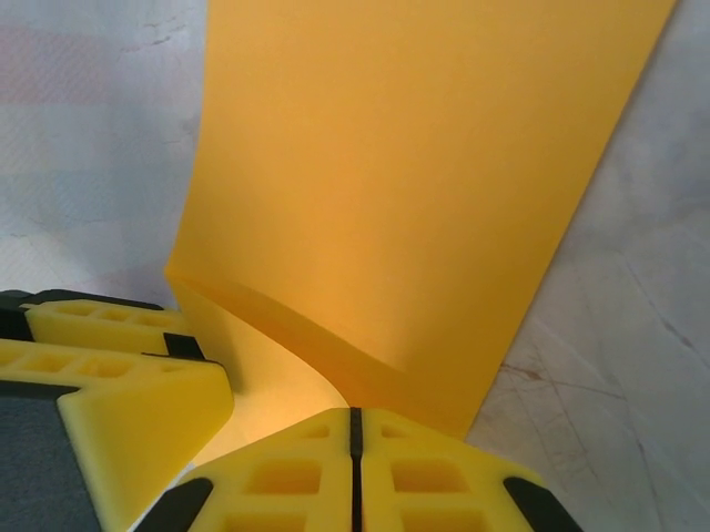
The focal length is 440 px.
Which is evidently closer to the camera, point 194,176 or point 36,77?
point 194,176

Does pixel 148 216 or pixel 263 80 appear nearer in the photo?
pixel 263 80

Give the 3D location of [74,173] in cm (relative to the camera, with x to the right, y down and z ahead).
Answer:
(-11.2, -3.8, 17.6)

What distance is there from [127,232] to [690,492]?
6.77 inches

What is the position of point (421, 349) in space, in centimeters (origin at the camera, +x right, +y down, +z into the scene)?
(1.5, 1.7, 9.2)

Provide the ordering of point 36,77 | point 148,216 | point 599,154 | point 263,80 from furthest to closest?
point 36,77 → point 148,216 → point 263,80 → point 599,154

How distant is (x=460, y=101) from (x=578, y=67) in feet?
0.060

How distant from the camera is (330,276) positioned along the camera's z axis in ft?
0.337

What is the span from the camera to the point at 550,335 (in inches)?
2.96

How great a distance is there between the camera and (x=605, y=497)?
0.250ft

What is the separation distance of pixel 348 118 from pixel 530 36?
37mm

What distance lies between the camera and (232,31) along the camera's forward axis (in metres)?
0.103

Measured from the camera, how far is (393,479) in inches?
2.50

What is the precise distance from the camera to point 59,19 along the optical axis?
0.152 meters

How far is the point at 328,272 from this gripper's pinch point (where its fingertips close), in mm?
36

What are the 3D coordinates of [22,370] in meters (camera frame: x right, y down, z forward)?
(-0.071, 0.022, 0.094)

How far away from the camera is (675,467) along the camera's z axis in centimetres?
6.8

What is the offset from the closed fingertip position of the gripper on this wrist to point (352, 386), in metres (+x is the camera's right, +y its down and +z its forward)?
(-0.001, -0.007, 0.011)

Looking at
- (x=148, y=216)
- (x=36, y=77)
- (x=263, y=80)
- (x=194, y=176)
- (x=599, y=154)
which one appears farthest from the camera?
(x=36, y=77)

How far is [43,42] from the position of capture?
0.163m

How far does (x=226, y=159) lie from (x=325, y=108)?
0.120 feet

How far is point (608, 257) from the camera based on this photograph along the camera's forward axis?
6.7 cm

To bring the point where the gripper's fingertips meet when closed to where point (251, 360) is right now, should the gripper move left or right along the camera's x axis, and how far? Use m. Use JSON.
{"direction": "left", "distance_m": 0.029}

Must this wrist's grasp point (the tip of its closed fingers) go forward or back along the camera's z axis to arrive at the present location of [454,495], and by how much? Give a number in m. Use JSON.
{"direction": "back", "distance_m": 0.035}

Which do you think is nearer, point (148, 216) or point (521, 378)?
point (521, 378)
